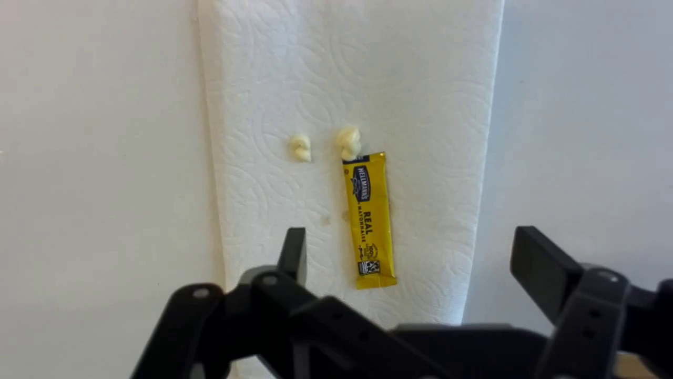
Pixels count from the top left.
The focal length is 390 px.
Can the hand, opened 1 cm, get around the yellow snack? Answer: No.
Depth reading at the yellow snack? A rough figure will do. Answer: 27 cm.
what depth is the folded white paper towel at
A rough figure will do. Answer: 23 cm.
